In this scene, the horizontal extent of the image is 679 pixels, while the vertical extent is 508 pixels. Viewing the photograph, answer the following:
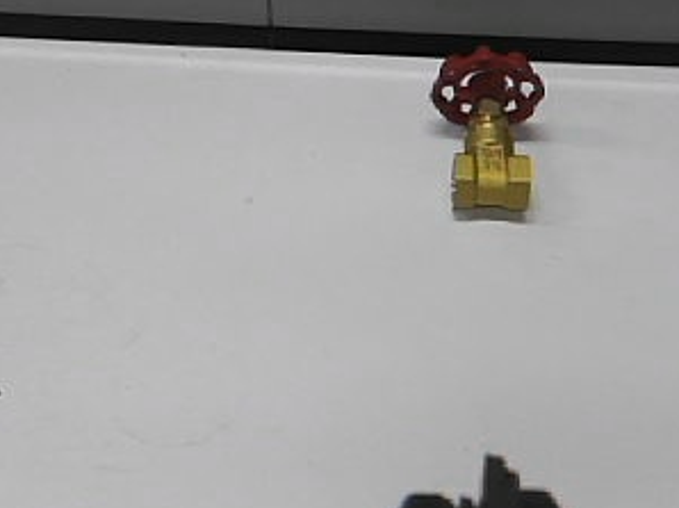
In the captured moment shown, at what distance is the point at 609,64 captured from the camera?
1.903ft

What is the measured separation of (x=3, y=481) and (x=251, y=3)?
0.913 feet

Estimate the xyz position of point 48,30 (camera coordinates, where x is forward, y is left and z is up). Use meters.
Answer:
(0.593, 0.144, 0.112)

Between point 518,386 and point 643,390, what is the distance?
49 mm

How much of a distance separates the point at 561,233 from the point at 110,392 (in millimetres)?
201

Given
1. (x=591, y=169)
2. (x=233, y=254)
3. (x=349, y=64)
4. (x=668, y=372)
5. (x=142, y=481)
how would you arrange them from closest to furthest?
1. (x=142, y=481)
2. (x=668, y=372)
3. (x=233, y=254)
4. (x=591, y=169)
5. (x=349, y=64)

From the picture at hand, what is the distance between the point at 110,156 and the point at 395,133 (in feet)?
0.43

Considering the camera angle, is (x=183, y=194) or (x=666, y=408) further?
(x=183, y=194)

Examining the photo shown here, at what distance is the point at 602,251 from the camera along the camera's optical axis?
0.48m

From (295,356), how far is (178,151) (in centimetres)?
13.6

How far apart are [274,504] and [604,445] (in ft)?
0.40

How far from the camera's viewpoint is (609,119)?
21.45 inches

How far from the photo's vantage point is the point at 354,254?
0.48 meters

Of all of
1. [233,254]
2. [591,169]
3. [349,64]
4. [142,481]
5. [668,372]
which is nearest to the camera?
[142,481]

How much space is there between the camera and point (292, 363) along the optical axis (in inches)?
17.12

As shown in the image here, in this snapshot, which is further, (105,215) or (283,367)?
(105,215)

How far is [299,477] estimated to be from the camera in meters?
0.40

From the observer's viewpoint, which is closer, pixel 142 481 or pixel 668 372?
pixel 142 481

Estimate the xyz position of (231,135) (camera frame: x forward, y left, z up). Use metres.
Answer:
(0.536, 0.050, 0.055)

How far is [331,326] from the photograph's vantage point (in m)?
0.45

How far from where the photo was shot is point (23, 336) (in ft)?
1.46

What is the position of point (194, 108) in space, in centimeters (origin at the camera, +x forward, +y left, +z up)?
(55.0, 6.8, 6.9)

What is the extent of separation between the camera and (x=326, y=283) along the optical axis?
465 mm
